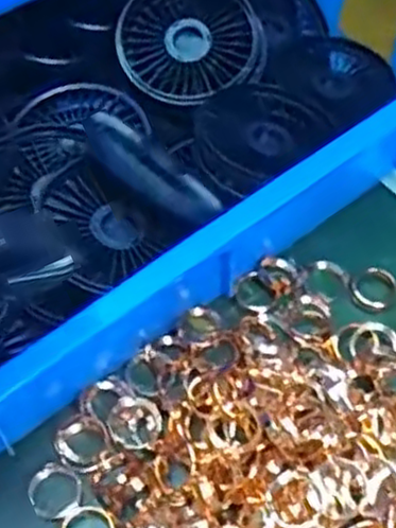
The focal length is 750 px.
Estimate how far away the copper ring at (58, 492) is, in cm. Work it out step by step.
Endpoints: (34, 511), (78, 476)
Physical span ≈ 2.8 cm
Span in the image = √((78 - 34)² + (511 - 476)²) = 56 px
Depth = focal length · physical span / span in the image = 750 · 2.8 / 56 = 37.5 cm
